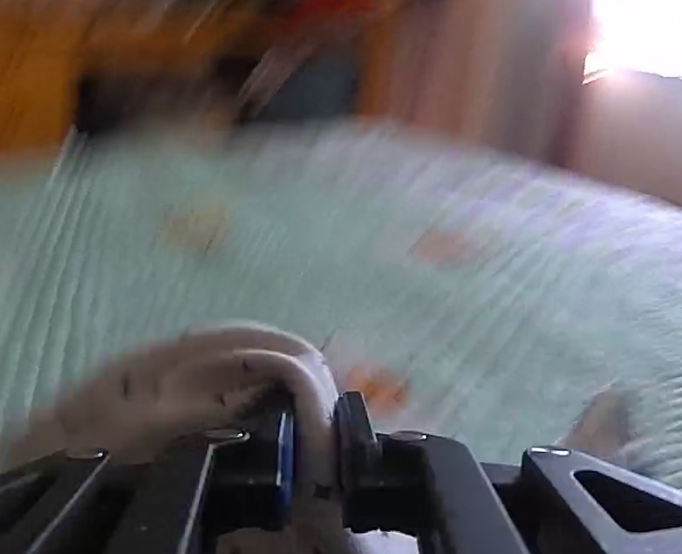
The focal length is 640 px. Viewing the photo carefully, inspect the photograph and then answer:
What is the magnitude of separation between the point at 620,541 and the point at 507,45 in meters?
2.455

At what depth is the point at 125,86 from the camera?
2143 mm

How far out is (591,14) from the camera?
7.025 ft

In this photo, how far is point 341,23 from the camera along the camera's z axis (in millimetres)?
2239

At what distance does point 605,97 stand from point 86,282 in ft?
7.216

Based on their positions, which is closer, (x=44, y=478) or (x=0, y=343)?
(x=44, y=478)

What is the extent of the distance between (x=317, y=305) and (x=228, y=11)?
1.988 metres

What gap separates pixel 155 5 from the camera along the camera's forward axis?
2.203m

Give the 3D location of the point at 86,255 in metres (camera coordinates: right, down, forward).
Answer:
(-0.257, -0.021, 0.626)

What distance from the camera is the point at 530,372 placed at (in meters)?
0.532

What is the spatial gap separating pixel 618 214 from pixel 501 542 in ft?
4.604

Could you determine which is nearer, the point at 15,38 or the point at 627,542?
the point at 627,542

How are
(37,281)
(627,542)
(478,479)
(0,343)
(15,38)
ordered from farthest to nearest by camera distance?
(15,38) > (37,281) > (0,343) > (478,479) > (627,542)

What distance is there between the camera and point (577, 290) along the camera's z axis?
762mm

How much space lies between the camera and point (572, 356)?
573 millimetres

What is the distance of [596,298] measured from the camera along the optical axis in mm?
744

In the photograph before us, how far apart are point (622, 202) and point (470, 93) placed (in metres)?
1.000

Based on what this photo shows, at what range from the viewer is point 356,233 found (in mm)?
860

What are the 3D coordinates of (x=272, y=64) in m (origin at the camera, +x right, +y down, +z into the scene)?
(-0.256, -0.803, 2.369)

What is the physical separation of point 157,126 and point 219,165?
126.1 cm

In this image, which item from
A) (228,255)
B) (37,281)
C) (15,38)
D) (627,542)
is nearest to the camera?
(627,542)

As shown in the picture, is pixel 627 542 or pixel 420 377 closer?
pixel 627 542

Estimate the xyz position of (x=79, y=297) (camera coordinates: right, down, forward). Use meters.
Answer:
(-0.226, 0.020, 0.535)
